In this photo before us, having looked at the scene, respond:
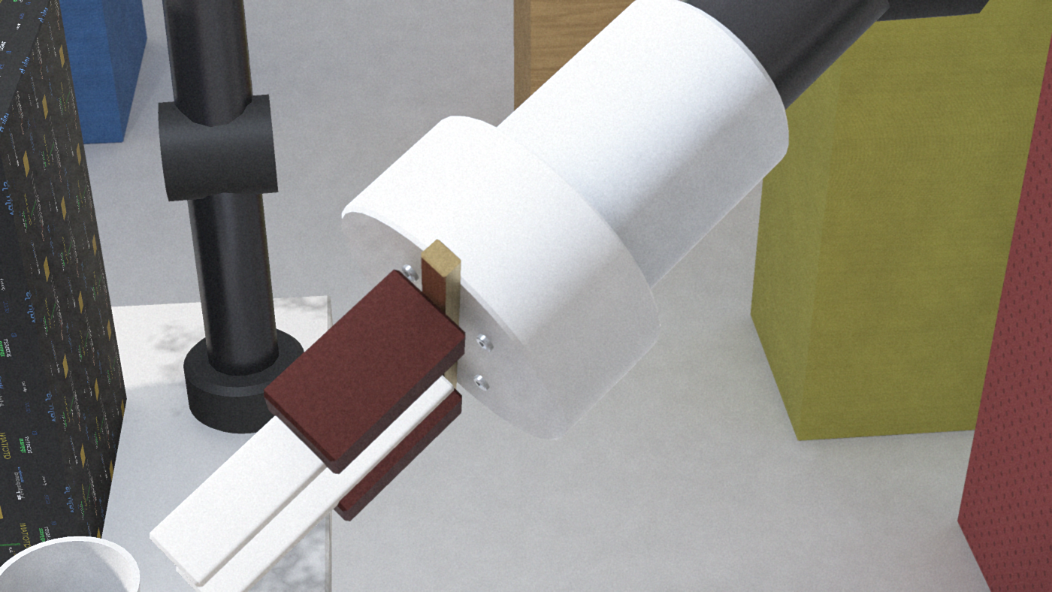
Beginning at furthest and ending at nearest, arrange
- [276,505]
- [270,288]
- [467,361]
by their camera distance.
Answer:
[270,288], [467,361], [276,505]

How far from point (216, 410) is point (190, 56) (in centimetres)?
22.0

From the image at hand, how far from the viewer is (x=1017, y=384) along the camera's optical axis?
74.51 inches

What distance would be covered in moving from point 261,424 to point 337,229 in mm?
1785

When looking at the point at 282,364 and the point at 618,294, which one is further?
the point at 282,364

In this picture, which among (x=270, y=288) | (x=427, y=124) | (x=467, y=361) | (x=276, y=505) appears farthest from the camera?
(x=427, y=124)

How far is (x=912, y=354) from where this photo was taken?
7.212 ft

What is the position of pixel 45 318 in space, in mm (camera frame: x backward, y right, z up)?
(-787, -233, -11)

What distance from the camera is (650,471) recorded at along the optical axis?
221.4cm

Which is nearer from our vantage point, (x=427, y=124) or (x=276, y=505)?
(x=276, y=505)

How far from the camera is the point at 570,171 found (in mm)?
411

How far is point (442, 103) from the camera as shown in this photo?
3.131 m

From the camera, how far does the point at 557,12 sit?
2.636 metres

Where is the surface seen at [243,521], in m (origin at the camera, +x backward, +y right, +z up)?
(-0.384, -0.067, -0.053)

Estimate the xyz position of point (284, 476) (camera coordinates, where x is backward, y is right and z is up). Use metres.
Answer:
(-0.388, -0.058, -0.043)

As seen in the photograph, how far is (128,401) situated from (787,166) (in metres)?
1.392

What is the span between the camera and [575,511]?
2145mm

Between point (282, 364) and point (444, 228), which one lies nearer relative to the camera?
point (444, 228)

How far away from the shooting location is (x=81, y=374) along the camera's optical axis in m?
0.868

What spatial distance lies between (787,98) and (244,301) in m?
0.549

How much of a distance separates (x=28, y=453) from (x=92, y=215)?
0.172 m

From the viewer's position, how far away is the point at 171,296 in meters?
2.572

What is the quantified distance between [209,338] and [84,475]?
132mm
